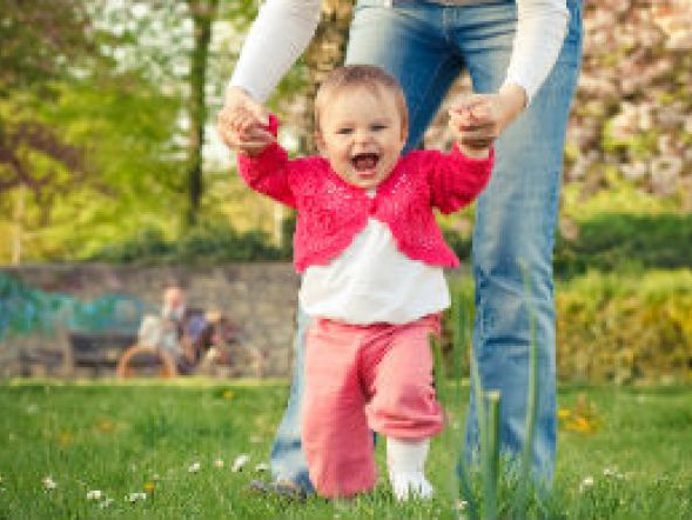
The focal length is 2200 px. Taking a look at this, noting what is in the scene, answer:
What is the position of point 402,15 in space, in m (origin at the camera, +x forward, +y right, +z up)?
(5.44, 0.14, 0.60)

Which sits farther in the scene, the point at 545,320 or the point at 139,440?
the point at 139,440

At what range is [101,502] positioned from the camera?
16.6 feet

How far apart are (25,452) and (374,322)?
3.22 meters

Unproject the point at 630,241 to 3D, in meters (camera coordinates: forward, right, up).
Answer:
(27.86, 3.61, 0.23)

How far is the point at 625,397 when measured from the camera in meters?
15.4

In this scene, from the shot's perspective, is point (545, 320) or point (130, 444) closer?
point (545, 320)

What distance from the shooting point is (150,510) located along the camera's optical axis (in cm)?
494

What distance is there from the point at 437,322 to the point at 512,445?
0.49 m

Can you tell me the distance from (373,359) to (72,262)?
25054mm

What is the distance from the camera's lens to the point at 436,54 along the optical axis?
18.3 ft

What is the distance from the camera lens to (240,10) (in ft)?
102

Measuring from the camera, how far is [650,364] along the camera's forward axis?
21949mm

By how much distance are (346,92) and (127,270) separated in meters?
24.5

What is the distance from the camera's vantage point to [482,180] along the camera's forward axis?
4.71 meters

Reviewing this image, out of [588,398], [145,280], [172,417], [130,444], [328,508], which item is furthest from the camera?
[145,280]

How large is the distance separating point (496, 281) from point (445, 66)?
0.64 meters

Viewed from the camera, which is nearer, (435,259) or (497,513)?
(497,513)

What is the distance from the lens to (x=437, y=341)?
157 inches

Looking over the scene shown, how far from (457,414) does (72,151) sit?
83.3 feet

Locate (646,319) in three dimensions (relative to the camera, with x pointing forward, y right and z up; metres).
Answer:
(21.91, 3.01, -0.59)

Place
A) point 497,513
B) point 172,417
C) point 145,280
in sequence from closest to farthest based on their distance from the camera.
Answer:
point 497,513 < point 172,417 < point 145,280

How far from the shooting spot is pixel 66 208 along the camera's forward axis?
43.8 m
